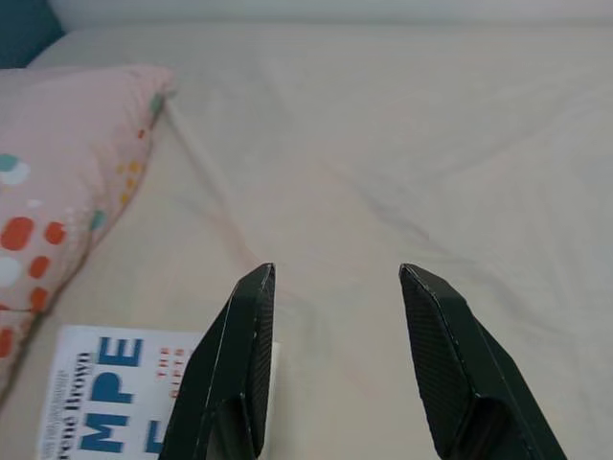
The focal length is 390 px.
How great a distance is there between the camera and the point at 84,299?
17.49 inches

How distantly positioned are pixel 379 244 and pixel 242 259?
0.16 m

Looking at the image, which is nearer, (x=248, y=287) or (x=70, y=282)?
(x=248, y=287)

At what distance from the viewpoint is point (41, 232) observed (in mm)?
411

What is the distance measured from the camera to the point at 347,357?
38.5 cm

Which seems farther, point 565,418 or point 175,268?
point 175,268

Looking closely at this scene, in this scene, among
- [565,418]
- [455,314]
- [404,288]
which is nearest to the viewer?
[455,314]

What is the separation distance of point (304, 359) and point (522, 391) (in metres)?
0.34

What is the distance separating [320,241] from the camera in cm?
47.4

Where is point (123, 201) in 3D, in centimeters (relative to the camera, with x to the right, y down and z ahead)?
(-25.2, -3.3, 53.2)

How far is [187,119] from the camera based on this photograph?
640 millimetres

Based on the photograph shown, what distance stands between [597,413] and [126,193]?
58.1 cm

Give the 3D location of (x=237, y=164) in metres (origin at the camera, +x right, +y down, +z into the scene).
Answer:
(-0.102, -0.089, 0.565)

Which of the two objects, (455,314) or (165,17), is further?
(165,17)

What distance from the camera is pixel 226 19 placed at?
0.87 metres

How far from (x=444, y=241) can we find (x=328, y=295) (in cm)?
15.7

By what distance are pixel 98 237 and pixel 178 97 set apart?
310 millimetres

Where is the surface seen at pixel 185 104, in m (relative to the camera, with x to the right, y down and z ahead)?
(-0.209, -0.207, 0.666)

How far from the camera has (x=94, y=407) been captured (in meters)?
0.35

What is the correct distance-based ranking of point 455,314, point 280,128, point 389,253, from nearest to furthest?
point 455,314
point 389,253
point 280,128

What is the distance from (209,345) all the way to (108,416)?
0.35 metres

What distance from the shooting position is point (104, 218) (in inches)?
19.62

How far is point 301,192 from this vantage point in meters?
0.53
